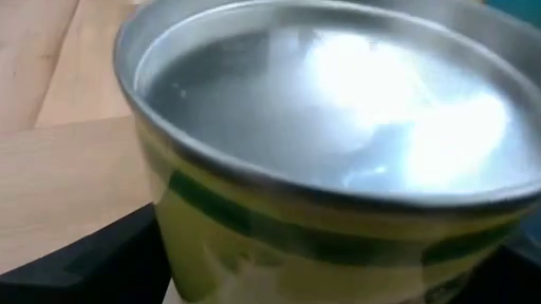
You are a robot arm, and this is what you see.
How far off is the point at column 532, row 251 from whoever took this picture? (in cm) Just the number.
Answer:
6.7
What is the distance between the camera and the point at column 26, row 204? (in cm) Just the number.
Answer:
15.1
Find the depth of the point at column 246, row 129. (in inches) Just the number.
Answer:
4.0
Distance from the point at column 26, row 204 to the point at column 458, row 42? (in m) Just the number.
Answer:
0.182
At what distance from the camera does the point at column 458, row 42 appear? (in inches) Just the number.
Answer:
4.1
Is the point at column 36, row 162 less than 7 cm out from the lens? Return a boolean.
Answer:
False
